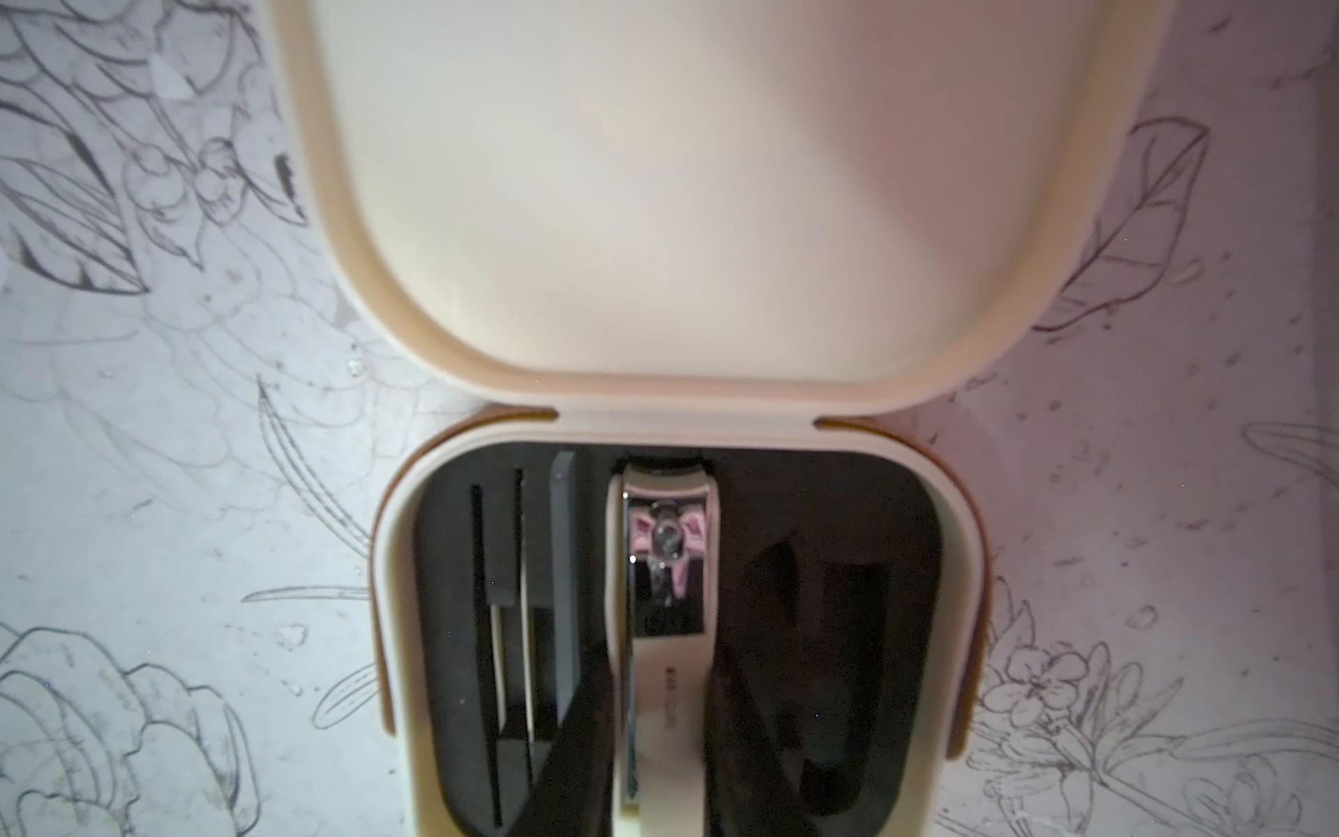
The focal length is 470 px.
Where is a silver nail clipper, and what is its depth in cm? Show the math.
Location: (662, 507)
Opposite edges: (609, 650), (712, 652)
Apparent size = √((712 − 609)² + (652 − 650)²) = 103 px
Actual size ≈ 1.9 cm
Distance from the camera = focal length × actual size ÷ apparent size = 470 × 1.9 ÷ 103 = 8.7 cm
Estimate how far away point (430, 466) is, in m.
0.088
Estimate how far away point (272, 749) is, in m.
0.114
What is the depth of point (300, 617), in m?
0.105
